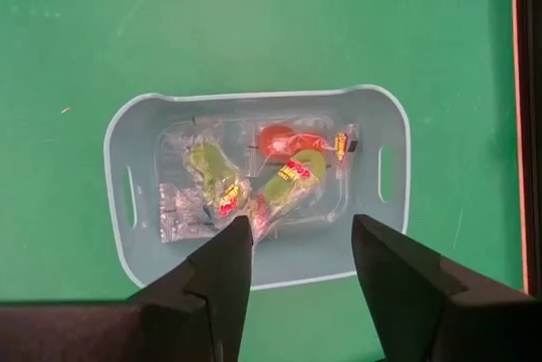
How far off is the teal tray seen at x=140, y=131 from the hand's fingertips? 112mm
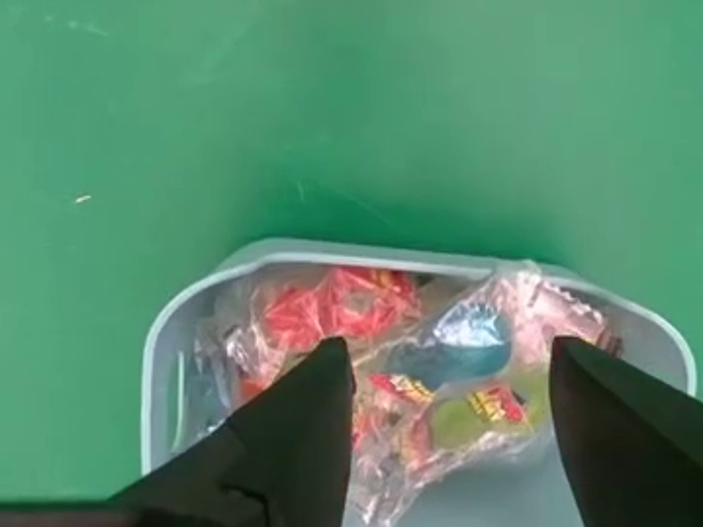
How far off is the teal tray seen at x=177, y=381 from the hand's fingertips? 110mm
